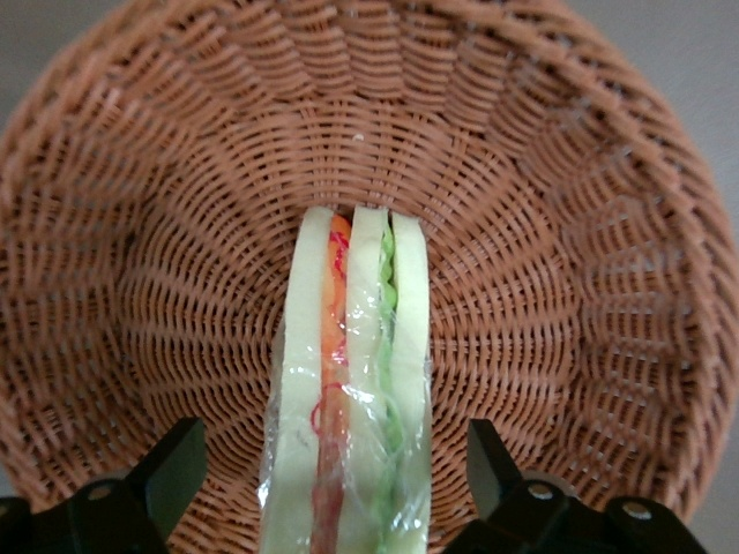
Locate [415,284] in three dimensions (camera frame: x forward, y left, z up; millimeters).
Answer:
(161, -15, -1)

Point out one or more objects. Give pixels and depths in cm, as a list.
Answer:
- triangular white-bread sandwich (352,392): 14.0 cm

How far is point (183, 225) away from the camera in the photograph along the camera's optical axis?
0.665ft

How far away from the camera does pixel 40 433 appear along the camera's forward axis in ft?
0.63

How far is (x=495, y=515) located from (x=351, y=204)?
0.445ft

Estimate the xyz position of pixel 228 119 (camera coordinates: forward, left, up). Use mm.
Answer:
(190, 62, 70)

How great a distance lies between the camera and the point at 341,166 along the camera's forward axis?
0.632 ft

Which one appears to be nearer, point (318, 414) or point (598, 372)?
point (318, 414)

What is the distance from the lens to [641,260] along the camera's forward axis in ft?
0.54

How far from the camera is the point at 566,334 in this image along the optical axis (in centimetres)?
19.9

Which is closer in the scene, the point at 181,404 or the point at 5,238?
the point at 5,238

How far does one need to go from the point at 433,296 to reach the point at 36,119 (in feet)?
0.54

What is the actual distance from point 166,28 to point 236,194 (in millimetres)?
68

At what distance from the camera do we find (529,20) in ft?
0.46

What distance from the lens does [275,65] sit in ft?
0.56

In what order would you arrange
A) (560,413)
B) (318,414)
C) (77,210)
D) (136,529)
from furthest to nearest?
1. (560,413)
2. (77,210)
3. (318,414)
4. (136,529)

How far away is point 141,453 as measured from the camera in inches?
8.75
